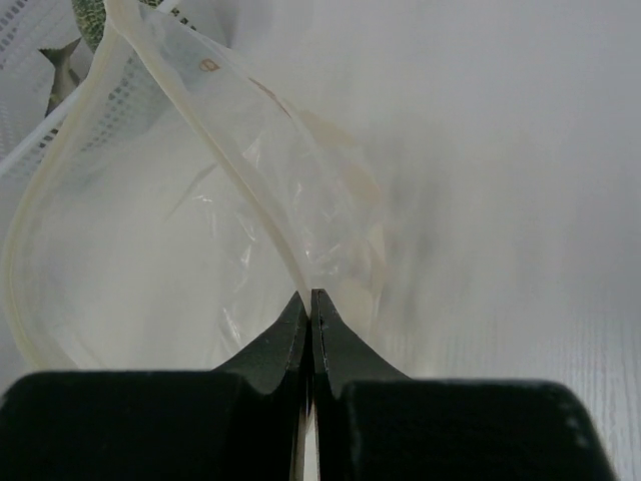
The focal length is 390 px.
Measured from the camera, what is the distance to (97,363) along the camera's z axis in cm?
40.9

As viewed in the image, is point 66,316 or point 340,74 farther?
point 66,316

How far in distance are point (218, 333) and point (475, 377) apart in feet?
0.735

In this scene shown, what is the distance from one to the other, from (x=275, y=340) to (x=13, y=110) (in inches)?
24.29

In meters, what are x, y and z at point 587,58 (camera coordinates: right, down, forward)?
(0.200, -0.139, 0.291)

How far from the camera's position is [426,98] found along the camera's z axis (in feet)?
1.096

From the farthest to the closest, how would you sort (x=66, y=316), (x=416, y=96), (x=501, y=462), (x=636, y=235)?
1. (x=66, y=316)
2. (x=416, y=96)
3. (x=636, y=235)
4. (x=501, y=462)

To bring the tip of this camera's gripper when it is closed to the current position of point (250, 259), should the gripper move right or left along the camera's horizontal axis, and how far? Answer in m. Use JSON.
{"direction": "left", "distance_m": 0.062}

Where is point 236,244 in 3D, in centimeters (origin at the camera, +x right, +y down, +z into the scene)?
(-8.1, 0.0, 38.3)

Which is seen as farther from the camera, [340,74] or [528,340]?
[340,74]

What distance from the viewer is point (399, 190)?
1.057ft

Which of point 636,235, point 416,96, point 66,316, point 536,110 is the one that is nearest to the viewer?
point 636,235

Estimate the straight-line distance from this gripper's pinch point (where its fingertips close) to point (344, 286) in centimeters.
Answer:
17.2

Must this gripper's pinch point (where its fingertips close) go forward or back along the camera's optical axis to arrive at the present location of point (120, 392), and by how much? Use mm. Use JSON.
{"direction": "back", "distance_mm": 116}

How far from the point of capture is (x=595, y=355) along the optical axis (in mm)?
242

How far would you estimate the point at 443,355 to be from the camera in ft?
0.908

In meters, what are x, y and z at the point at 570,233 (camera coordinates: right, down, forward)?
(0.170, -0.007, 0.265)

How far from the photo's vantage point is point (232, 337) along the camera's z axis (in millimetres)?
358

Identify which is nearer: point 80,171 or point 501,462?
point 501,462

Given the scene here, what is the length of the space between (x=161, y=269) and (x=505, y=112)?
1.162 feet

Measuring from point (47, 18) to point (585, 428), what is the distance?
0.676 m

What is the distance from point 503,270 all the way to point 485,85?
15.2 centimetres

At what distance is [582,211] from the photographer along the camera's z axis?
266 mm

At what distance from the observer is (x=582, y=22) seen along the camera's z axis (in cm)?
29.9

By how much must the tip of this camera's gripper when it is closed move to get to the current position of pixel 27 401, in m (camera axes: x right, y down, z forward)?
(-0.021, -0.007, -0.117)

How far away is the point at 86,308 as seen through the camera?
0.443 metres

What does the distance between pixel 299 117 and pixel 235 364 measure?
1.112ft
